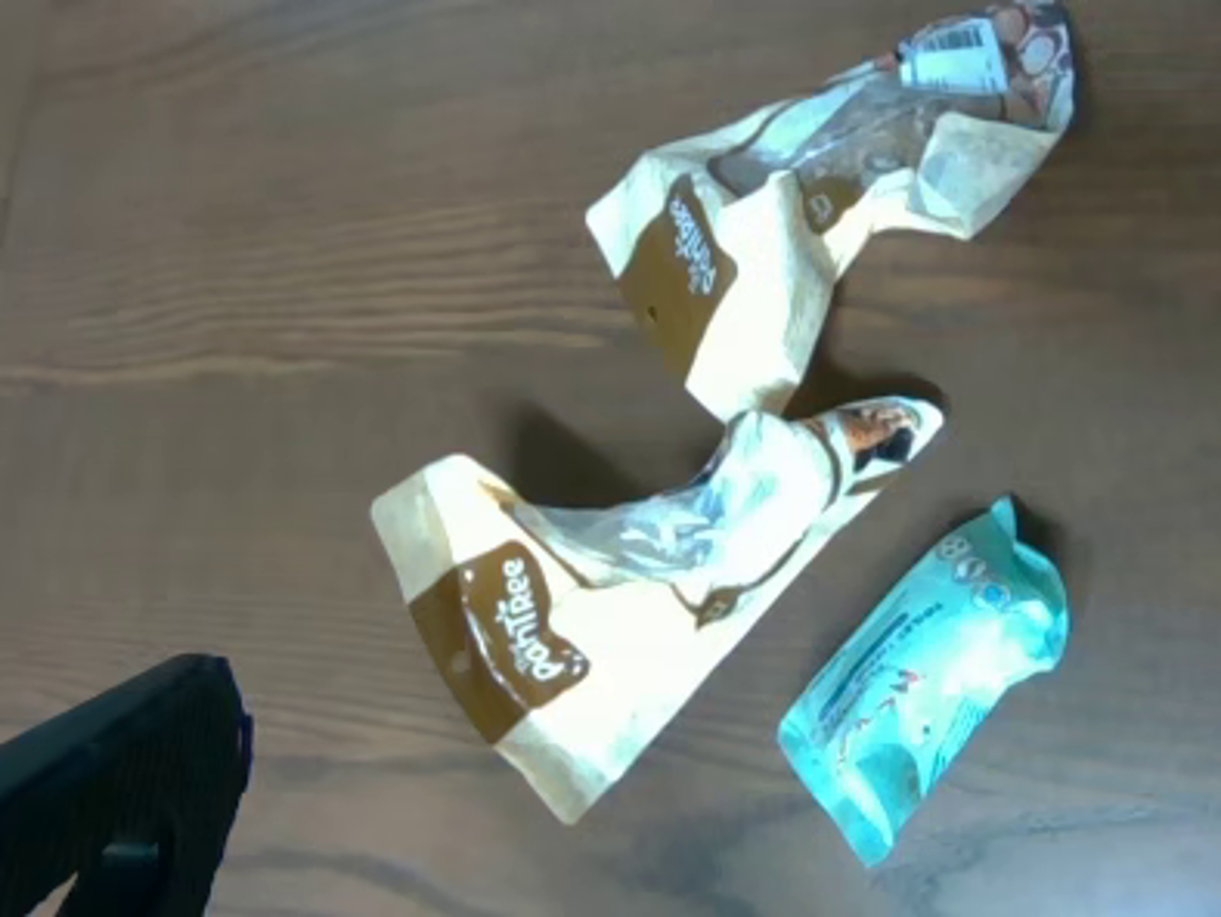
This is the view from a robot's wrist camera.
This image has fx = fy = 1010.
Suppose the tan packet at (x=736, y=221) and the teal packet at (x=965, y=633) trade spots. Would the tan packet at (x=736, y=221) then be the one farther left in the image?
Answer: no
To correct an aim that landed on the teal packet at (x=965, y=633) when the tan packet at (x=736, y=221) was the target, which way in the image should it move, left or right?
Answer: left
